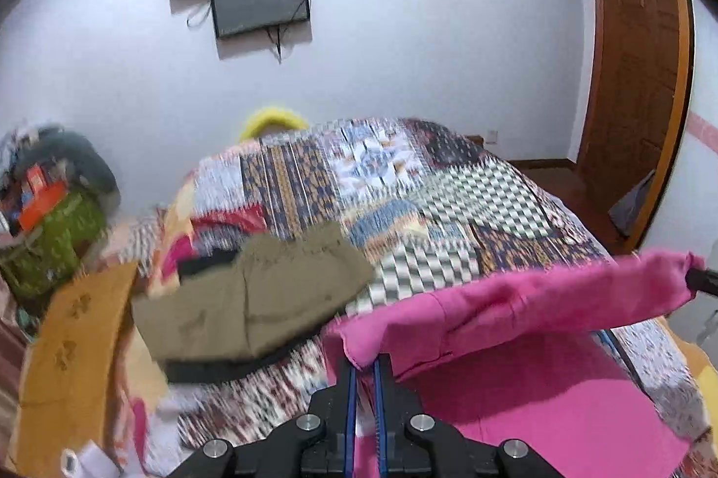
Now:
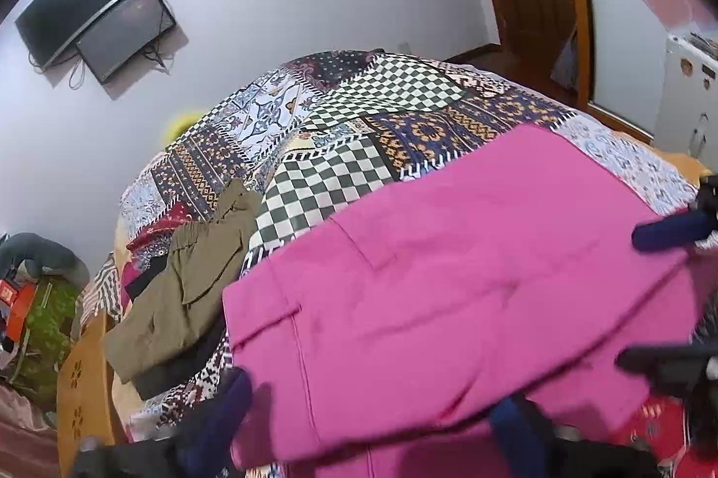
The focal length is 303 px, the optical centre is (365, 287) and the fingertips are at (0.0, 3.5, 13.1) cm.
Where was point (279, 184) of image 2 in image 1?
[397, 265]
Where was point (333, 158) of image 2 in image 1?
[444, 260]
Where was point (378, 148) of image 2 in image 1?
[480, 265]
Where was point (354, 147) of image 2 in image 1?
[462, 256]
